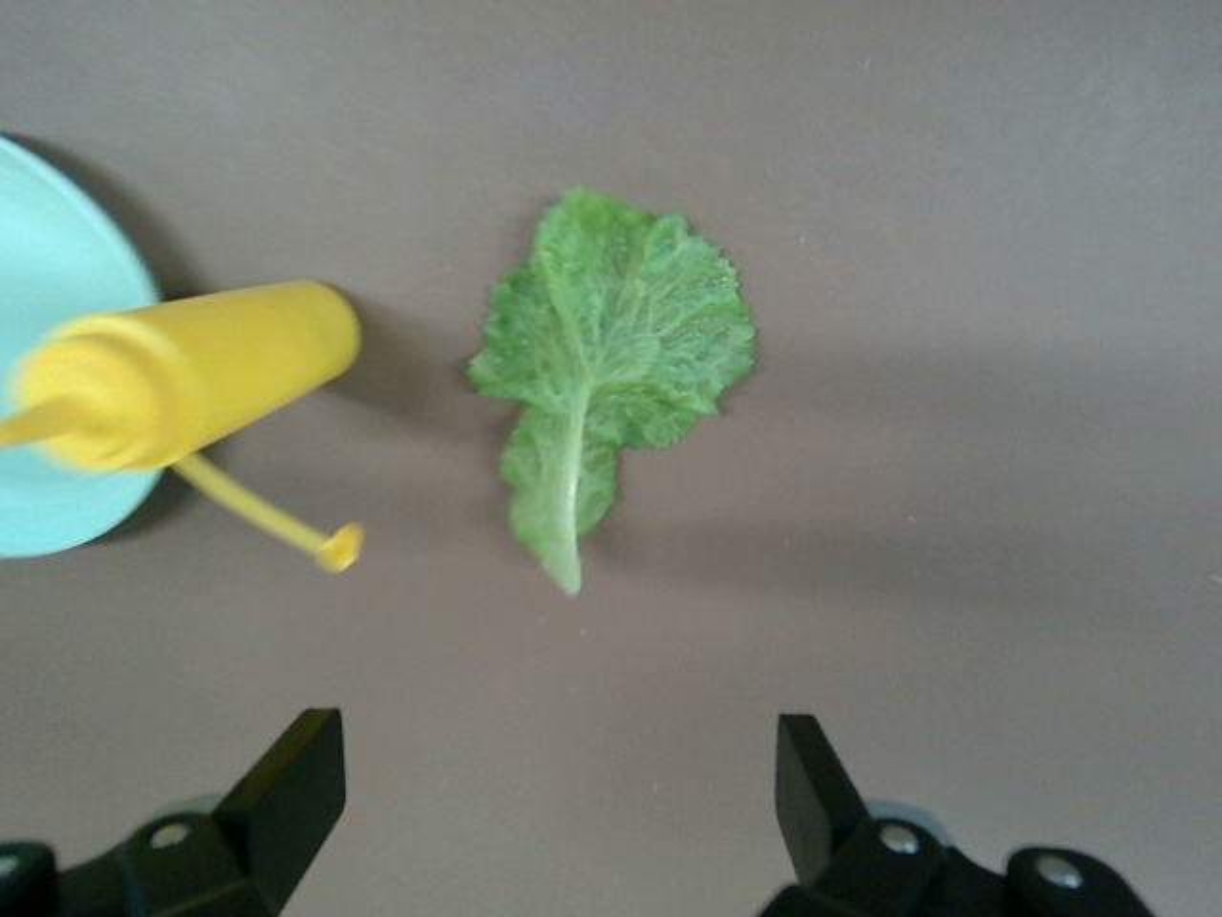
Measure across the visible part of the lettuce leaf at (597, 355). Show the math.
Actual size ≈ 13.8 cm
Edges: (504, 476), (692, 233)
Size in the image = sqrt((692 - 504)^2 + (476 - 233)^2) = 307 px
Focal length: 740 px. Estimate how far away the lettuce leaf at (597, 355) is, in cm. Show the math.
Distance from the camera = focal length * actual size / size in the image = 740 * 13.8 / 307 = 33.3 cm
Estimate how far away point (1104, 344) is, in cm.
33.9
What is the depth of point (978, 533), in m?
0.370
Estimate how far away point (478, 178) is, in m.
0.322
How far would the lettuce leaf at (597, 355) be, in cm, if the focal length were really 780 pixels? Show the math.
Distance from the camera = focal length * actual size / size in the image = 780 * 13.8 / 307 = 35.1 cm
